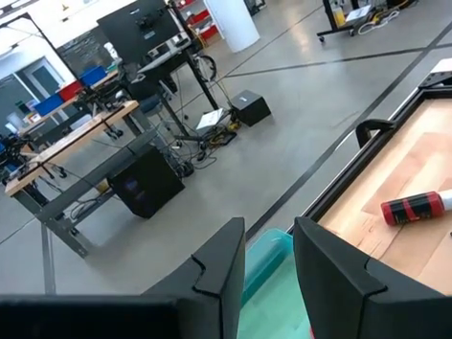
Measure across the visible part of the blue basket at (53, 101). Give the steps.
Physical span ≈ 37.5 cm
Opposite edges: (37, 111), (61, 98)
Span in the image = √((61 − 37)² + (111 − 98)²) = 27 px
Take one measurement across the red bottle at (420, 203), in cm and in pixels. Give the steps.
Physical span ≈ 3.3 cm
Opposite edges: (419, 195), (424, 218)
Span in the image = √((424 − 419)² + (218 − 195)²) = 24 px
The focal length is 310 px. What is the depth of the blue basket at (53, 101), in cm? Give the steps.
Depth = focal length × physical span ÷ span in the image = 310 × 37.5 ÷ 27 = 430.6 cm
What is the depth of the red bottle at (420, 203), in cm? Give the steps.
Depth = focal length × physical span ÷ span in the image = 310 × 3.3 ÷ 24 = 42.6 cm
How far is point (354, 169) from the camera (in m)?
0.58
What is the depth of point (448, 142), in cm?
53.5
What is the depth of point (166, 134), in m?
3.85
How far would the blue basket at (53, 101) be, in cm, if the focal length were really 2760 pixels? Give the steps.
Depth = focal length × physical span ÷ span in the image = 2760 × 37.5 ÷ 27 = 3833.3 cm
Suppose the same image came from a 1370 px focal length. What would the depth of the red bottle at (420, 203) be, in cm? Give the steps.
Depth = focal length × physical span ÷ span in the image = 1370 × 3.3 ÷ 24 = 188.4 cm
